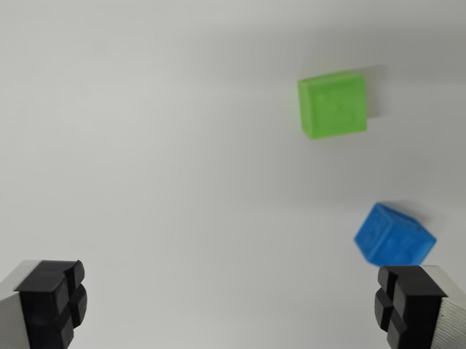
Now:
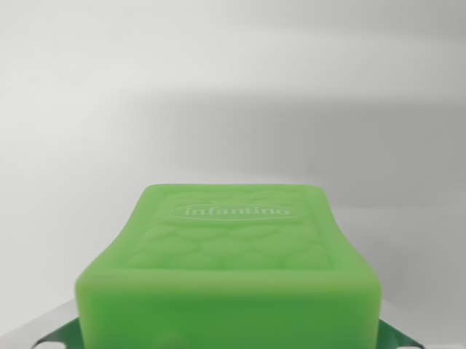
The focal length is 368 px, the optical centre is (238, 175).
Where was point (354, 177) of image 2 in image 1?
[400, 119]
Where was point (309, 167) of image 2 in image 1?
[375, 116]
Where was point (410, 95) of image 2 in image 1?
[427, 73]
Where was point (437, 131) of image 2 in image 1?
[443, 91]
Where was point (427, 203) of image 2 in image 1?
[440, 131]
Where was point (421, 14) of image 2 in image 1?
[430, 31]
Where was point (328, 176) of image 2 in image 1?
[386, 119]
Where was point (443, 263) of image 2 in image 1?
[452, 164]
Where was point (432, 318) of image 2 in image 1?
[448, 198]
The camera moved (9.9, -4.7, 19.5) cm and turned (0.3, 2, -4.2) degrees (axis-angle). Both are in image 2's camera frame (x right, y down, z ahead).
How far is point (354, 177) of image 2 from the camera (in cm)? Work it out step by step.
Match in image 1: (400, 119)
Lens distortion: small
Corrected for the turn = (400, 119) rotated by (-0.3, -2, 4.2) degrees = (388, 133)
Parallax in y = 133 - 177 = -44 px
Pixels from centre = 133 - 175 = -42 px
Depth = (focal length * move down - pixels from centre * move ahead) / parallax = (368 * (-4.7) - (-42) * 19.5) / (-44) = (-1729.6 - (-819)) / (-44) = -910.6 / (-44) = 20.7 cm
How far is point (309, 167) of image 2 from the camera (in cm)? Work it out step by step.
Match in image 1: (375, 116)
Lens distortion: small
Corrected for the turn = (375, 116) rotated by (-0.3, -2, 4.2) degrees = (364, 128)
Parallax in x = 364 - 309 = 55 px
Pixels from centre = 364 - 238 = 126 px
Depth = (focal length * move right - pixels from centre * move ahead) / parallax = (368 * 9.9 - 126 * 19.5) / 55 = (3643.2 - 2457) / 55 = 1186.2 / 55 = 21.6 cm
